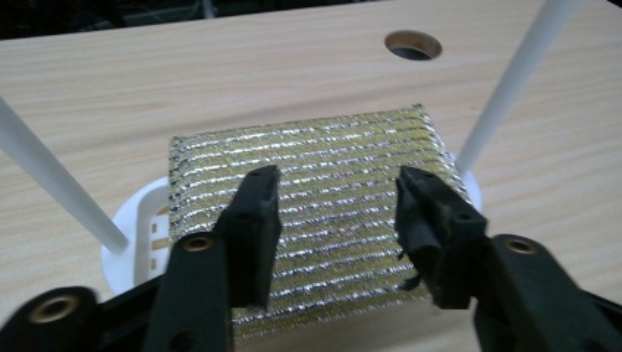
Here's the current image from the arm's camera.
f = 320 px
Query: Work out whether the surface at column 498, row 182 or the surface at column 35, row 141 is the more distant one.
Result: Looks like the surface at column 498, row 182.
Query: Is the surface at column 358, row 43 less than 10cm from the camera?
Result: no
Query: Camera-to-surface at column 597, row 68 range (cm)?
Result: 26.8cm or so.
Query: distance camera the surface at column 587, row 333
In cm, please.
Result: Close to 4.8cm.
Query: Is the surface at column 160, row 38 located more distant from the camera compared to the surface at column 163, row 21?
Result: no
